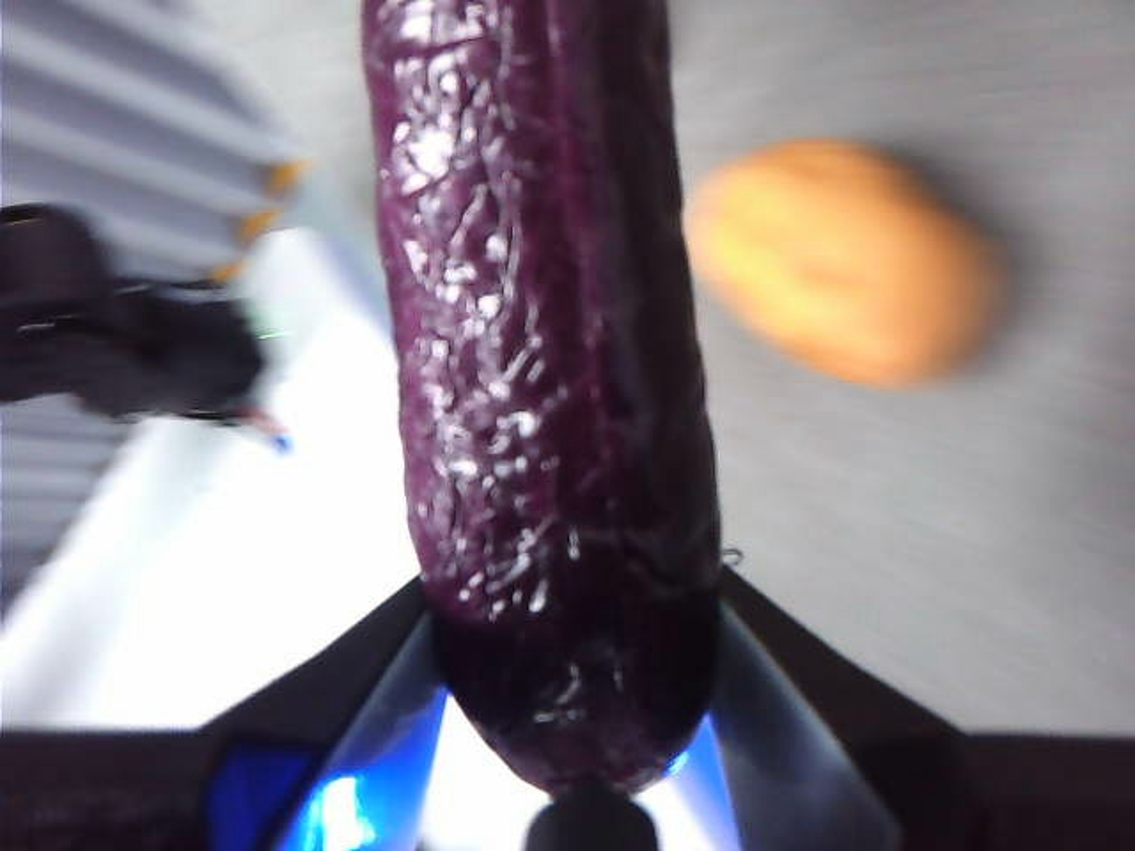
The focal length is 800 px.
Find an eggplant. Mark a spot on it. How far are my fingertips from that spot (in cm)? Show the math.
Where the fingertips would meet: pixel (581, 577), depth ≈ 13.4 cm
Eggplant: pixel (541, 371), depth ≈ 9.2 cm
Ahead = object depth − fingertip depth = 9.2 − 13.4 = -4.2 cm
Right of the fingertips ≈ -0.5 cm
Down from the fingertips ≈ -3.2 cm
Straight-line distance = √(ahead² + right² + down²) = √((-4.2)² + (-0.5)² + (-3.2)²) = 5.3 cm
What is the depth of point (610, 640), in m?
0.099
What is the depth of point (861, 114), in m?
0.284
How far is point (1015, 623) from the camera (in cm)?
24.6
